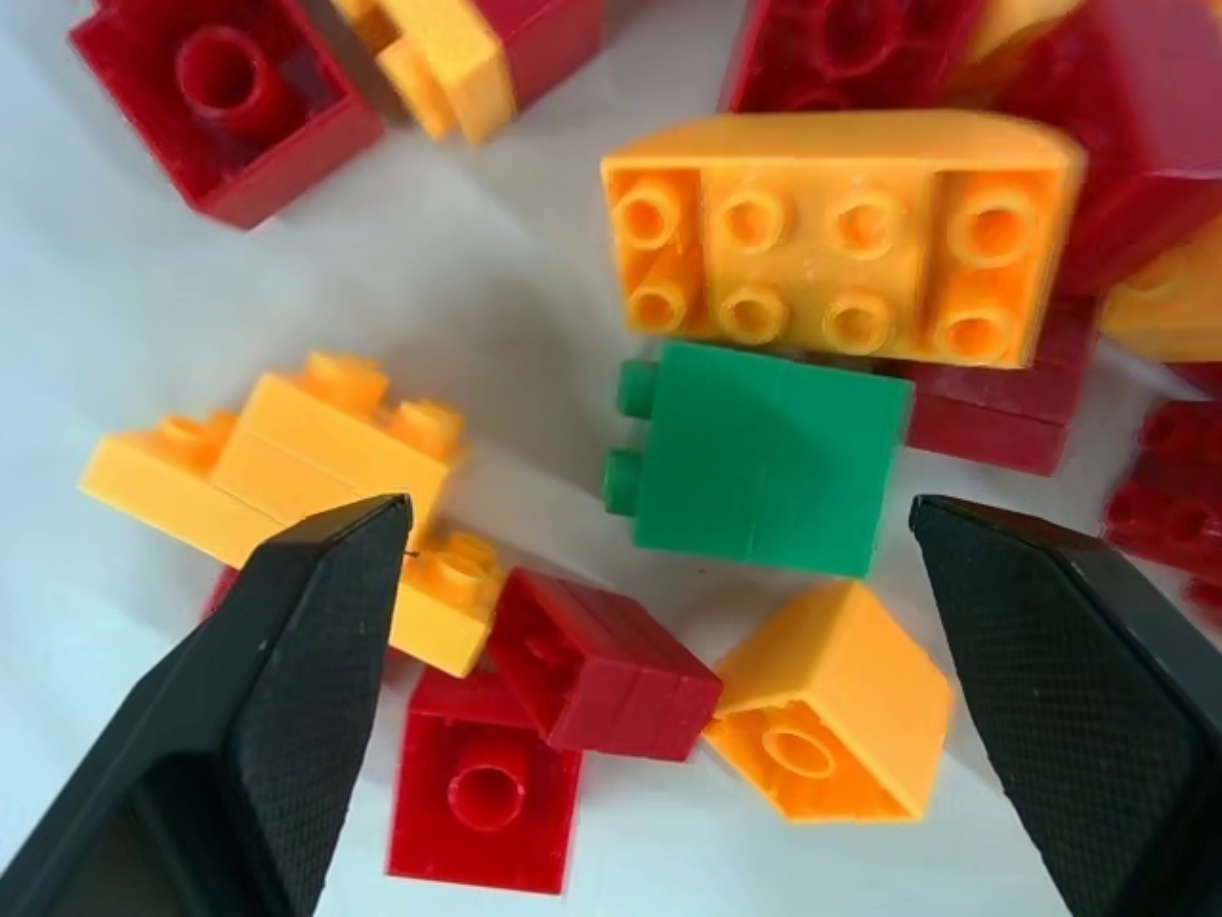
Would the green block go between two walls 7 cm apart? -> Yes
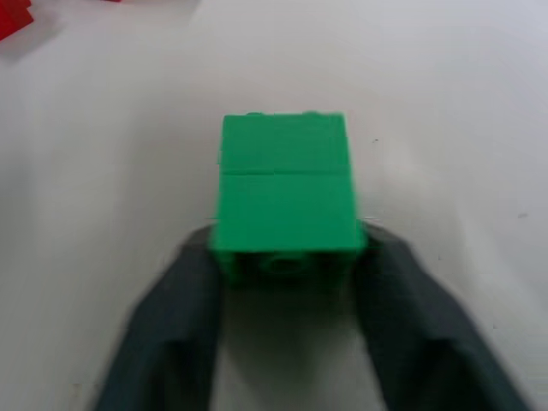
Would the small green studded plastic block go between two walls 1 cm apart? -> No
